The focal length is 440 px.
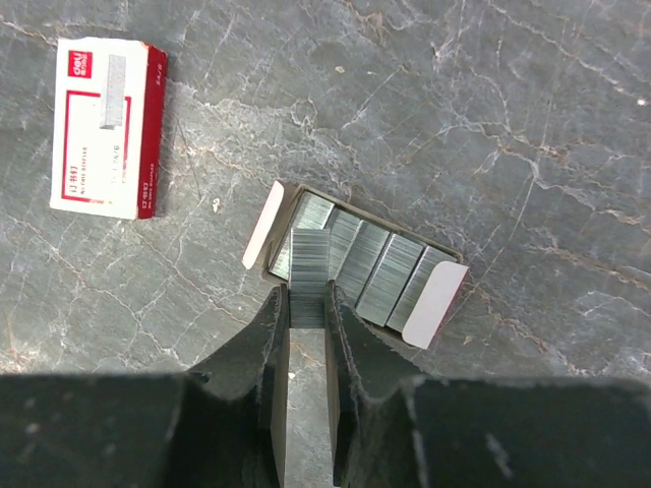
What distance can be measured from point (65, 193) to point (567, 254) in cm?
20.2

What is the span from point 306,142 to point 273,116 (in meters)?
0.02

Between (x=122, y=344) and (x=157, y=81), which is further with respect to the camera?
(x=122, y=344)

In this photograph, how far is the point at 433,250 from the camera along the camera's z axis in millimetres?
168

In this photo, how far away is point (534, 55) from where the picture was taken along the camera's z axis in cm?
16.9

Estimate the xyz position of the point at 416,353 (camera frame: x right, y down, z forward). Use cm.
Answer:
(3.8, 4.6, 18.5)

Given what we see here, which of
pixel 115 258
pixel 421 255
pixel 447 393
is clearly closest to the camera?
pixel 447 393

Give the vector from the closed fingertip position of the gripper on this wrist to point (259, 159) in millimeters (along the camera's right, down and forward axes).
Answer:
(-21, -52, 31)

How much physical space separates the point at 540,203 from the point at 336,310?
0.11 metres

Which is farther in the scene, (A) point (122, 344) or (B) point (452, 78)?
(A) point (122, 344)

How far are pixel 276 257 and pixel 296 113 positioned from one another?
59mm

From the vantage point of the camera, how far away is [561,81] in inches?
6.66

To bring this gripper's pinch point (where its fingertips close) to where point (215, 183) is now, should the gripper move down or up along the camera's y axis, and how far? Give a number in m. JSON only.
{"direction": "up", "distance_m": 0.043}

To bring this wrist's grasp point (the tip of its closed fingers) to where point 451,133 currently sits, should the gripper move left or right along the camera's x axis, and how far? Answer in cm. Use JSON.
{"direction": "right", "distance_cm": 5.5}

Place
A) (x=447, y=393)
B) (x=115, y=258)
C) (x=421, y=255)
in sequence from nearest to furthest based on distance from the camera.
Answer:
(x=447, y=393)
(x=421, y=255)
(x=115, y=258)

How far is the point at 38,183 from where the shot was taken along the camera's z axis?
7.43 inches

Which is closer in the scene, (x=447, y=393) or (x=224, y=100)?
(x=447, y=393)

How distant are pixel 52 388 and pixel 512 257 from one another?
0.17 metres

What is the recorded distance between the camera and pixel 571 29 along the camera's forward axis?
167 mm

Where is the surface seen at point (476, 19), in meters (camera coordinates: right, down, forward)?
(0.058, -0.086, 0.169)

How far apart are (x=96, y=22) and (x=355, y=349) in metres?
0.18

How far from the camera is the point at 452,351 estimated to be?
0.605 ft

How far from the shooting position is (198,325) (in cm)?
19.1

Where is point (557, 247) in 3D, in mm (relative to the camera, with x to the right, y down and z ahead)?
(92, 1, 176)

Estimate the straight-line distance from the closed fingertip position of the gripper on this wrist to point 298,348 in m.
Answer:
0.05

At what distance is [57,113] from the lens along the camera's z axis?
16.9cm

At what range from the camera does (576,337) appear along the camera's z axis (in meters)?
0.18
